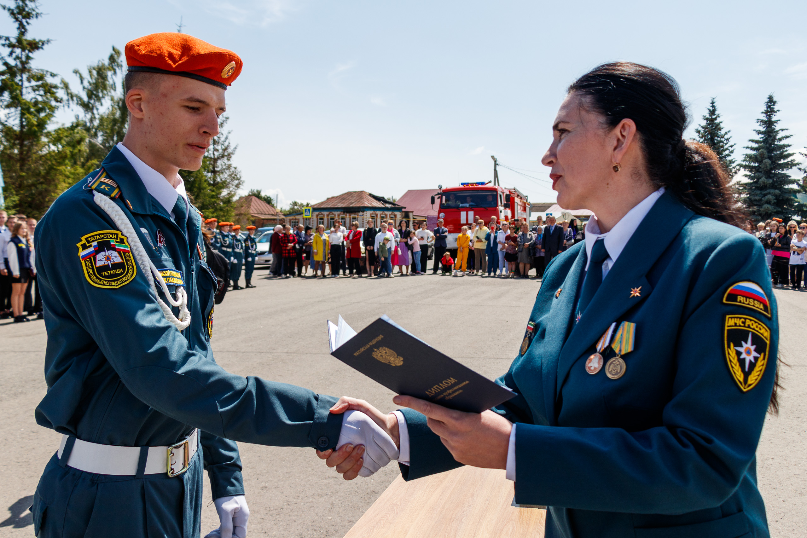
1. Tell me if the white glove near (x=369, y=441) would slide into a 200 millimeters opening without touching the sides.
Yes
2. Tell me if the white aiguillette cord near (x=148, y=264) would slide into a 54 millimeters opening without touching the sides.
Yes
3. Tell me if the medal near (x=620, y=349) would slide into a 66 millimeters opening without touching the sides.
Yes
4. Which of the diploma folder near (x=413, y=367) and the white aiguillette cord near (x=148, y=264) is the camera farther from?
white aiguillette cord
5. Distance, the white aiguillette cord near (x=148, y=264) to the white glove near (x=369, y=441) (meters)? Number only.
0.516
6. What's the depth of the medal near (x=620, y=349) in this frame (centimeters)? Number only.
98.0
